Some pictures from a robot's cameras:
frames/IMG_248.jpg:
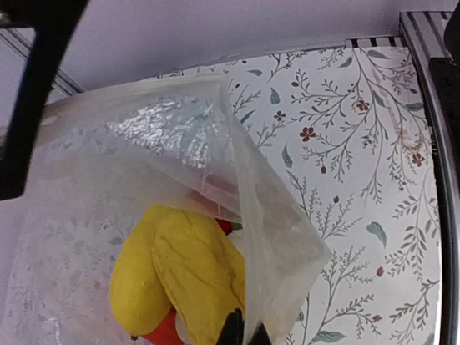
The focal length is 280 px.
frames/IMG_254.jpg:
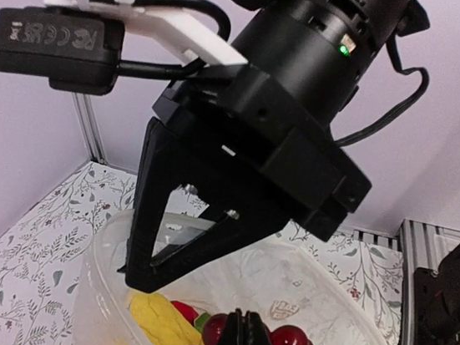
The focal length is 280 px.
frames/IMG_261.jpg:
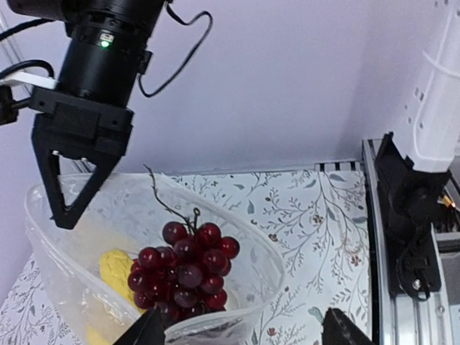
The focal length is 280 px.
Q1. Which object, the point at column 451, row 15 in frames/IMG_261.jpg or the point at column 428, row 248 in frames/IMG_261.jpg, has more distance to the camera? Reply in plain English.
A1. Of the pair the point at column 451, row 15 in frames/IMG_261.jpg and the point at column 428, row 248 in frames/IMG_261.jpg, the one farther out is the point at column 428, row 248 in frames/IMG_261.jpg.

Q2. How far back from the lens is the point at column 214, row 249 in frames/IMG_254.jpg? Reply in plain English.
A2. In camera coordinates, the point at column 214, row 249 in frames/IMG_254.jpg has a depth of 12.3 centimetres.

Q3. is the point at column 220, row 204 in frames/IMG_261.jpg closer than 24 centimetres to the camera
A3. no

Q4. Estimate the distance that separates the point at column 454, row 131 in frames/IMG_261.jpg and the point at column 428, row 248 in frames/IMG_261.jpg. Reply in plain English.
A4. A string stretched from the point at column 454, row 131 in frames/IMG_261.jpg to the point at column 428, row 248 in frames/IMG_261.jpg would measure 18.1 centimetres.

